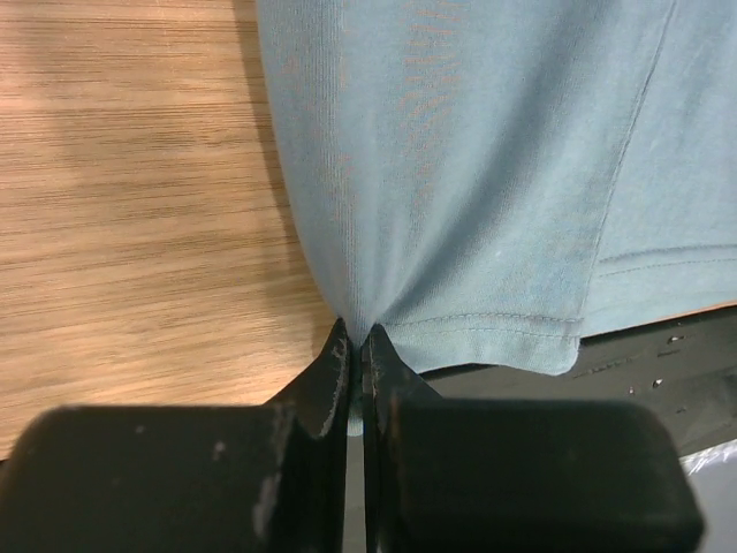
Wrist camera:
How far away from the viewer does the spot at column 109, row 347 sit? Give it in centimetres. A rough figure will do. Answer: approx. 13 centimetres
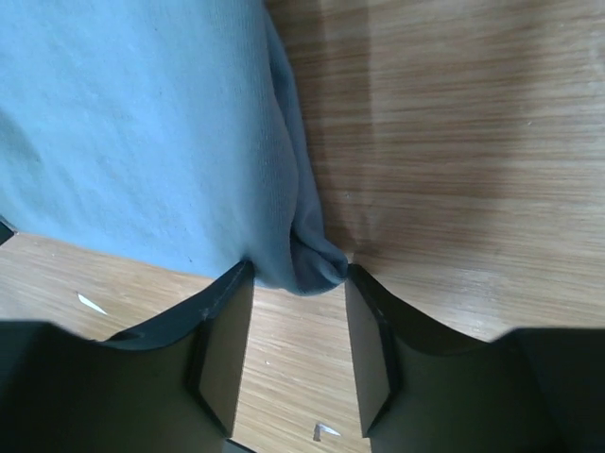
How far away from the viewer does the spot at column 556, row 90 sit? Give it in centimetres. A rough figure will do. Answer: approx. 9 centimetres
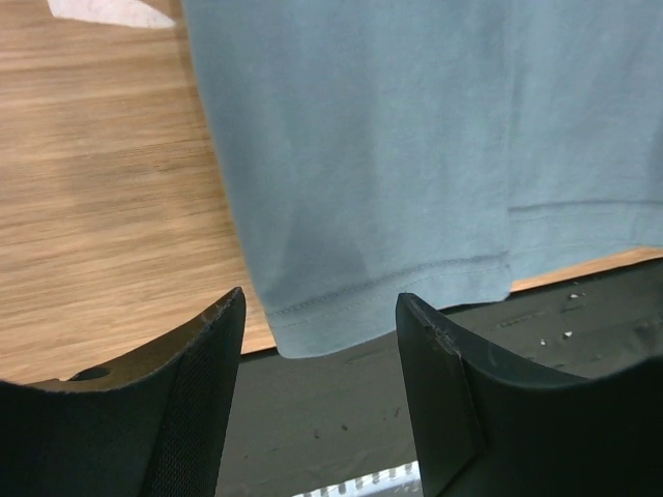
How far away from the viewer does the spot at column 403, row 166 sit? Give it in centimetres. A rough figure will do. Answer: approx. 17 centimetres
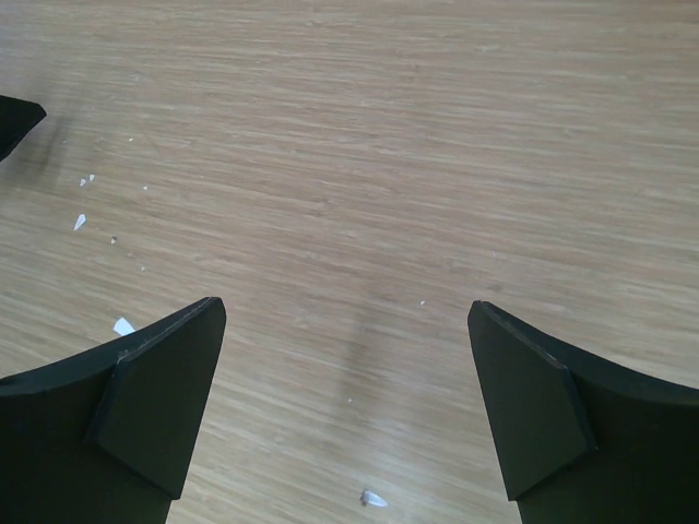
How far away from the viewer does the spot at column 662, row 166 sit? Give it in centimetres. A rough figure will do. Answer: approx. 28 centimetres
